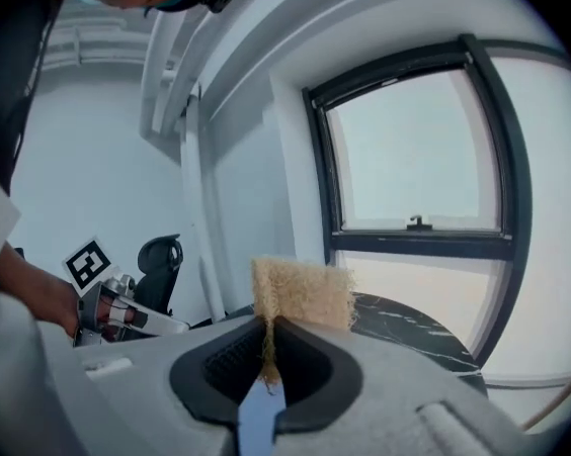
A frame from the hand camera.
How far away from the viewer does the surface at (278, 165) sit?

about 0.650m

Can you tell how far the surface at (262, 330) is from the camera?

about 0.089m

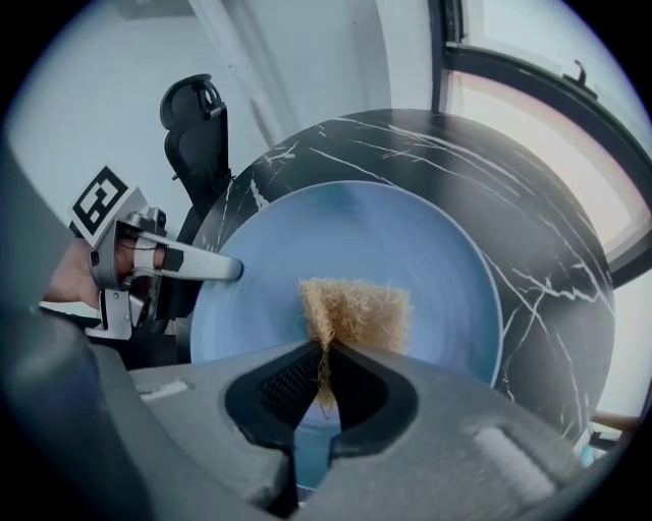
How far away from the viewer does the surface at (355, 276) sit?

about 0.132m

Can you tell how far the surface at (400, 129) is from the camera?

about 0.243m

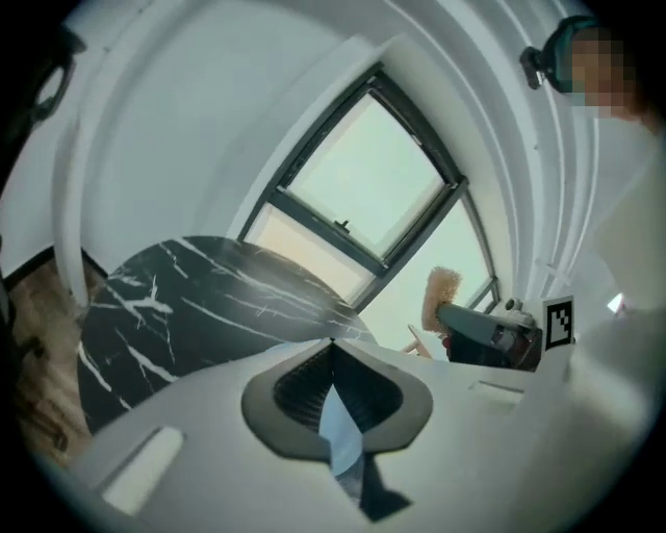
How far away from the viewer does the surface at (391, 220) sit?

about 1.002m

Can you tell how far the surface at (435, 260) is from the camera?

about 1.238m

